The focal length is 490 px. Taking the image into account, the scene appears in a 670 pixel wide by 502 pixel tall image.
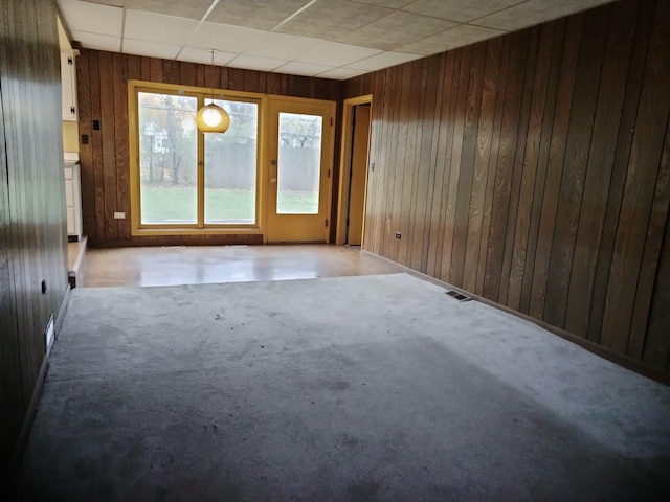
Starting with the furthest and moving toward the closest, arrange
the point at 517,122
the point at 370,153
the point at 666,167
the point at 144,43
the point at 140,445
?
the point at 370,153 → the point at 144,43 → the point at 517,122 → the point at 666,167 → the point at 140,445

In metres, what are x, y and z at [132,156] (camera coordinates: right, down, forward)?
(-2.62, -1.22, 6.28)

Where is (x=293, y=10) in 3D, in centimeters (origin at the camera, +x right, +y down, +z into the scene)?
(-33, -191, 387)

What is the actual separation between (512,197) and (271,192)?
12.6 ft

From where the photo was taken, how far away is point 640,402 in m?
2.75

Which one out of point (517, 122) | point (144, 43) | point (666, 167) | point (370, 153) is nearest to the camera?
point (666, 167)

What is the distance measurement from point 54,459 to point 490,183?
381 cm

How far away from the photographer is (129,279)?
4.71m

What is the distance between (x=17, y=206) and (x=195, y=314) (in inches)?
73.4

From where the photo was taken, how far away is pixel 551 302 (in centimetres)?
382

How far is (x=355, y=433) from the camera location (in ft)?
7.45

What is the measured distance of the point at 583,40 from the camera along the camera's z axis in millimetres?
3480

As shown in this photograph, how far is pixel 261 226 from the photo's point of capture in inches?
281

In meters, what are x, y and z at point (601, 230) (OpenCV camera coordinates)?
(1.86, -0.14, 3.39)

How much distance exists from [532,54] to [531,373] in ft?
8.33

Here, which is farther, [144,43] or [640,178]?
[144,43]

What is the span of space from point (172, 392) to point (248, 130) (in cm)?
500

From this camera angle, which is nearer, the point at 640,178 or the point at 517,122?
the point at 640,178

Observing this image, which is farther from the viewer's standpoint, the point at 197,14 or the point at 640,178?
the point at 197,14

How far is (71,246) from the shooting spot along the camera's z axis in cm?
538

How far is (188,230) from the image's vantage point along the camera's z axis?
6742 mm

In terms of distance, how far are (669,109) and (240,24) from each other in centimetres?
341

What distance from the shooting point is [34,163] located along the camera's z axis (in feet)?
8.39
